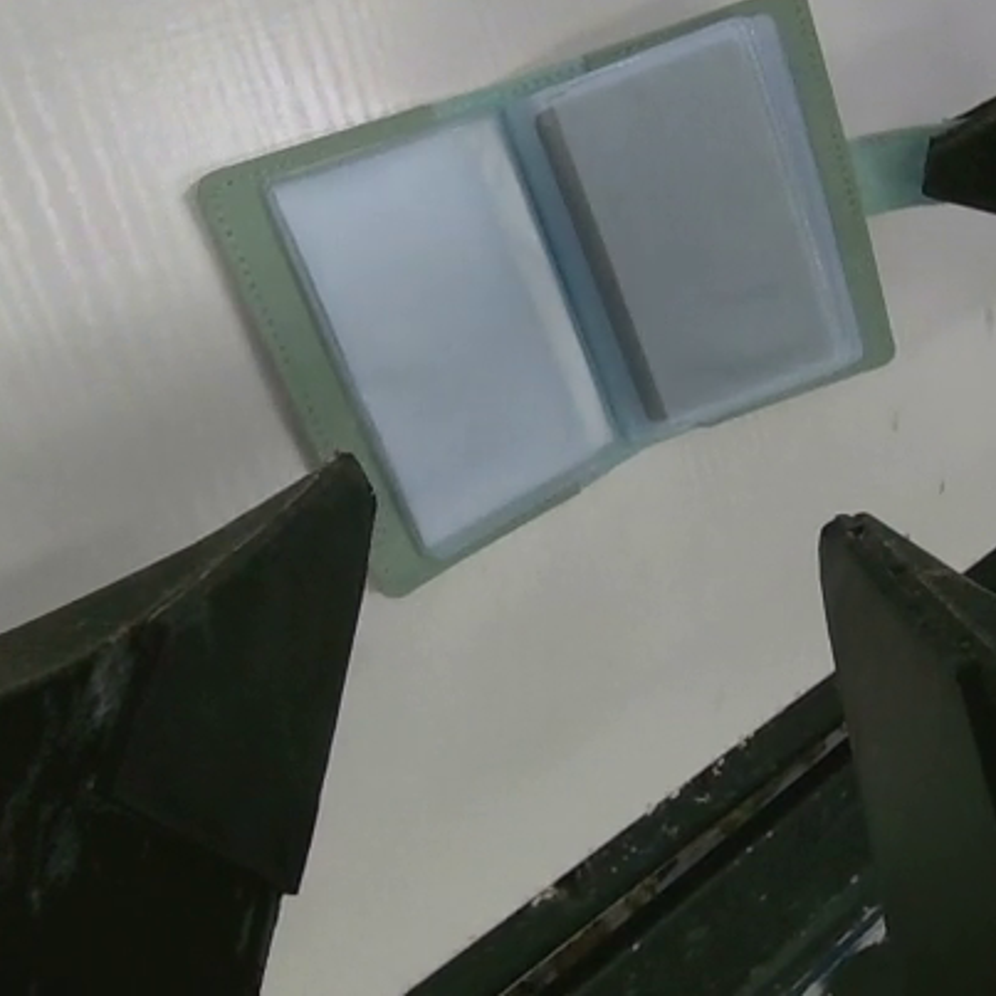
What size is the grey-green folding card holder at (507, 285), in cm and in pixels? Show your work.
Real size: about 14.3 cm
Edge pixels: (288, 392), (846, 138)
Size in the image = sqrt((846 - 288)^2 + (392 - 138)^2) = 613 px
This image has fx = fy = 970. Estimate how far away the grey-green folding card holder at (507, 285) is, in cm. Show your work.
Depth = focal length * real size / size in the image = 970 * 14.3 / 613 = 22.6 cm
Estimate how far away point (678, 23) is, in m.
0.27
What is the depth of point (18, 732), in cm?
6.8
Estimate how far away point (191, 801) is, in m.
0.09
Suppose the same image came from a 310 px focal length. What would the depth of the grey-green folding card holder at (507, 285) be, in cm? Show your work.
Depth = focal length * real size / size in the image = 310 * 14.3 / 613 = 7.2 cm
